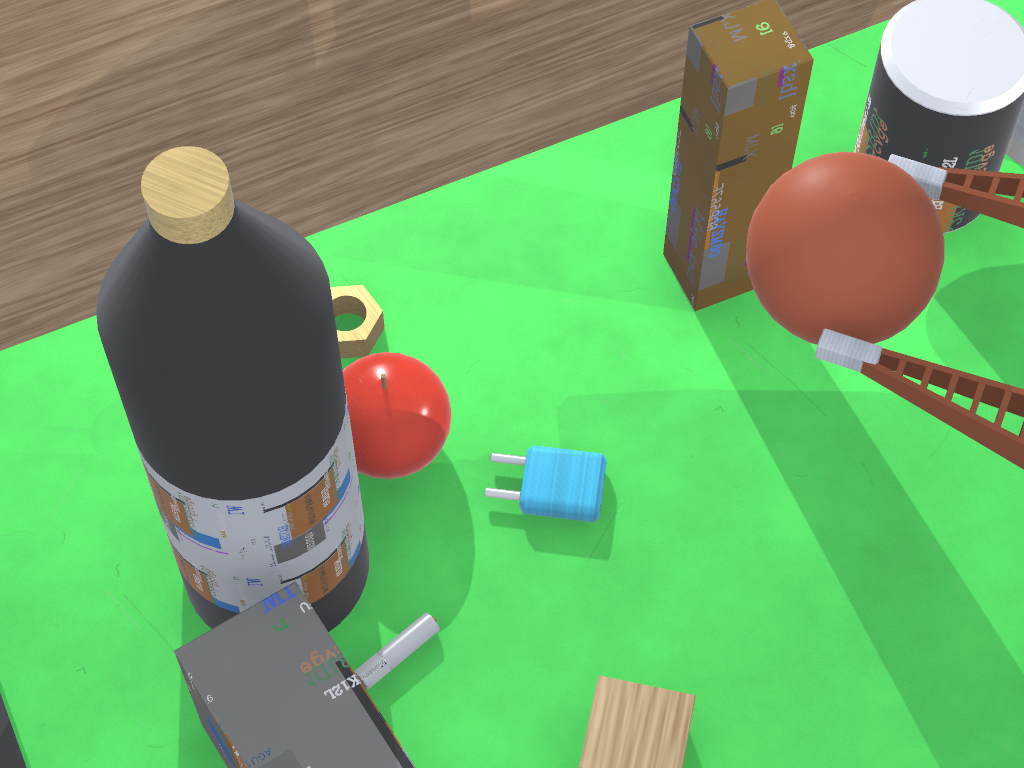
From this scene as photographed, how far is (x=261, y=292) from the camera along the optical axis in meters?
0.731

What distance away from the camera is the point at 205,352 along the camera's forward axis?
733 millimetres

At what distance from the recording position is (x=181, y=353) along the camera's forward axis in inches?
28.89

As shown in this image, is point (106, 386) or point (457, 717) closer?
point (457, 717)

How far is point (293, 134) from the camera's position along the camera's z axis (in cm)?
136.8

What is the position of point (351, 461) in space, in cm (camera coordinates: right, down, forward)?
(-6.8, 3.3, 86.6)

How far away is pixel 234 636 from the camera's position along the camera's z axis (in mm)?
853

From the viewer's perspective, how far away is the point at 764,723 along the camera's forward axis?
3.048 feet

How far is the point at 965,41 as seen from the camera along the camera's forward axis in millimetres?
984

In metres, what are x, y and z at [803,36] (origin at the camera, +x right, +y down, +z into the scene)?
(0.219, -0.262, 1.540)

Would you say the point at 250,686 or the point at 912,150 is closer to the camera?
the point at 250,686

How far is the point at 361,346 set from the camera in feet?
3.332

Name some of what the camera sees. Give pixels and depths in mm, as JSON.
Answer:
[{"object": "box", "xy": [731, 143], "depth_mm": 917}, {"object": "ball", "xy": [845, 248], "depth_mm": 663}]

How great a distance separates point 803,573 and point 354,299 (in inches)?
10.24

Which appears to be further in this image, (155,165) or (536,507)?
(536,507)

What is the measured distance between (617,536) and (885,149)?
0.774ft

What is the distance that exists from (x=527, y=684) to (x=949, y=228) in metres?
0.329

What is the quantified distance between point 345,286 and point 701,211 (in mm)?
185
